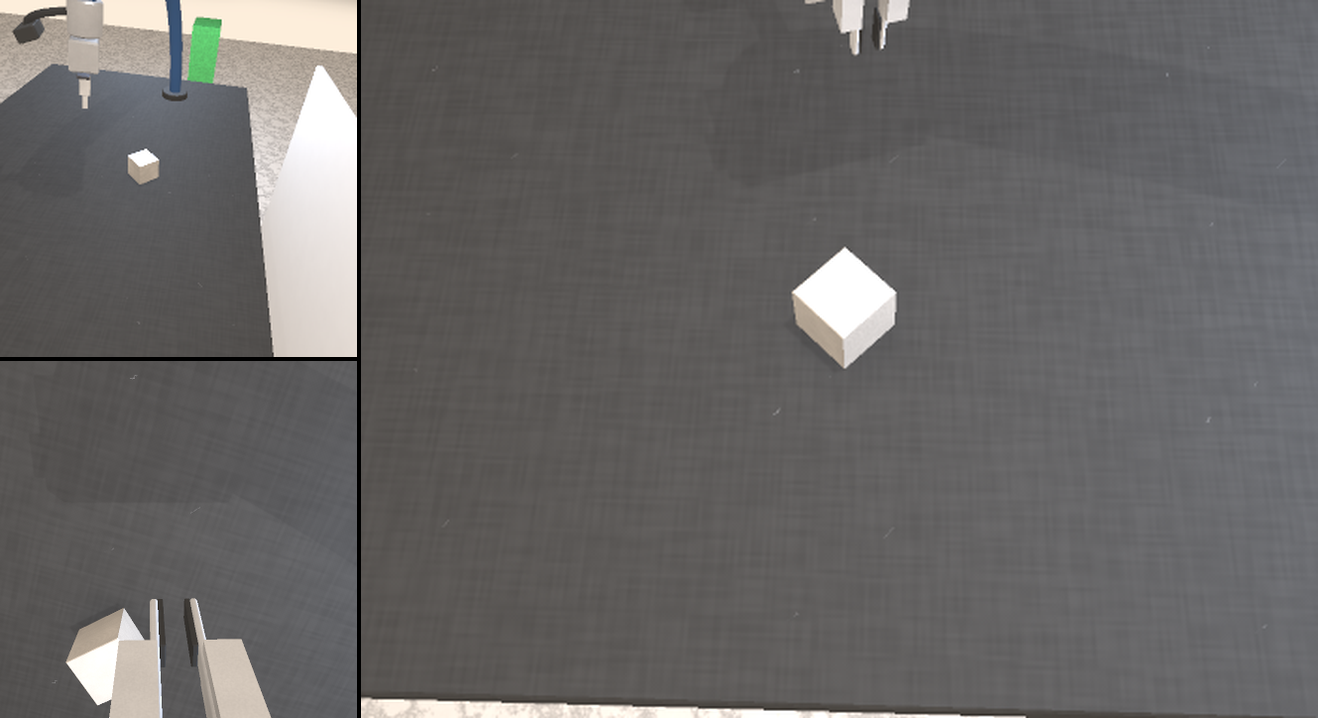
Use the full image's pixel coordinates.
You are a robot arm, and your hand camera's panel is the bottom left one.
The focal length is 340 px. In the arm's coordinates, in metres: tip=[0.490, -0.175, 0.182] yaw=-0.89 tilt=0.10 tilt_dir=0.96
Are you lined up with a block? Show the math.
Block: pixel (100, 652)
Where the gripper would land: (166, 522)
Offset right in the image ≈ -0.057 m
Offset up in the image ≈ -0.101 m
Image right, in the arm's axes = (cos(yaw), sin(yaw)) = (cos(-0.89), sin(-0.89)) = (0.629, -0.777)
Image up, in the arm's axes = (-sin(yaw), cos(yaw)) = (0.777, 0.629)
Move = offset right * image right + offset up * image up = -0.057 * (0.629, -0.777) + (-0.101) * (0.777, 0.629) = (-0.114, -0.019) m
Target = tip + move = (0.490, -0.175) + (-0.114, -0.019) = (0.376, -0.194) m
Distance to move = sqrt((-0.114)^2 + (-0.019)^2) = 0.116 m
Lined up (within 0.02 m)? 0.116 >= 0.02, so no
